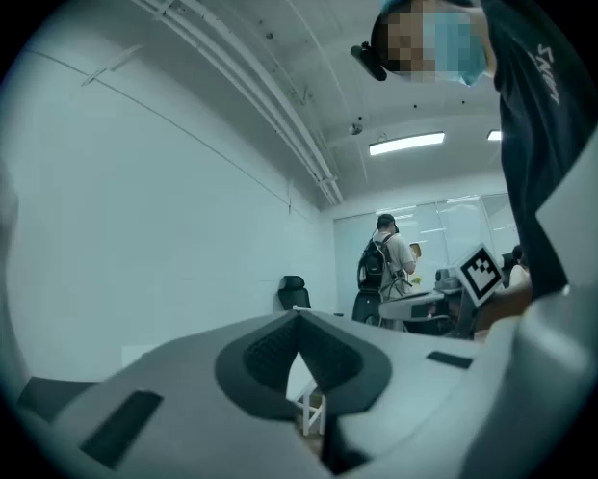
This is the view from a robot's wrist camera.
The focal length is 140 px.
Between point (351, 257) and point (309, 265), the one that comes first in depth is point (309, 265).
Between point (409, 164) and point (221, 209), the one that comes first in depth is point (221, 209).
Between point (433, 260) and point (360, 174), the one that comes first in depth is point (433, 260).
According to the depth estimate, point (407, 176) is 2.6 m from the camera.
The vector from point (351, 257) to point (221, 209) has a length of 2.5 m.
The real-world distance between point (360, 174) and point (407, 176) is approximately 1.1 m.
